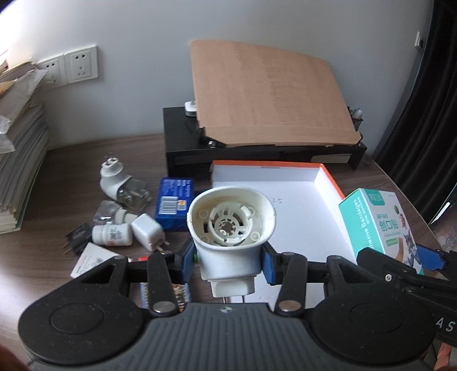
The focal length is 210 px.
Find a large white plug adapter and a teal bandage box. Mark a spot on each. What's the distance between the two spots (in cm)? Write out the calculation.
Large white plug adapter: pixel (230, 222), depth ≈ 13.3 cm
Teal bandage box: pixel (373, 215), depth ≈ 13.7 cm
Offset in the image plane ≈ 11.2 cm
Depth offset = 13.7 − 13.3 = 0.4 cm
Total distance = √(offset in the image plane² + depth offset²) = √(11.2² + 0.4²) = 11.2 cm
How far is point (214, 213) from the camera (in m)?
0.13
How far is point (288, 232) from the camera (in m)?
0.34
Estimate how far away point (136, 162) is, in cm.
42.8
